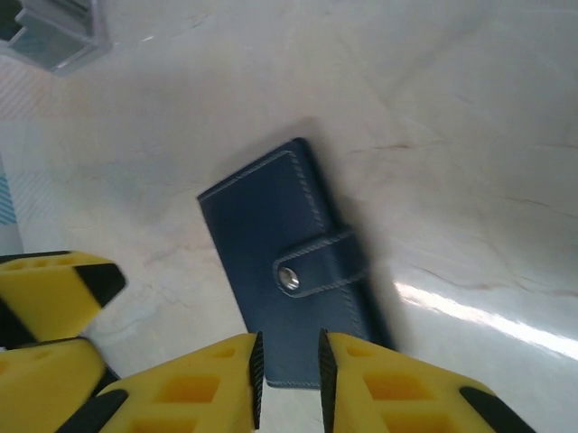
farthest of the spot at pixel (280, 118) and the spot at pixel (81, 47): The spot at pixel (81, 47)
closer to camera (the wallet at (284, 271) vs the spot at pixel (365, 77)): The spot at pixel (365, 77)
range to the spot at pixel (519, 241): 10.7 cm
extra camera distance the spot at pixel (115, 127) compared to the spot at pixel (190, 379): 19.5 cm
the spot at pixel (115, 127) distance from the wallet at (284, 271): 19.4 cm
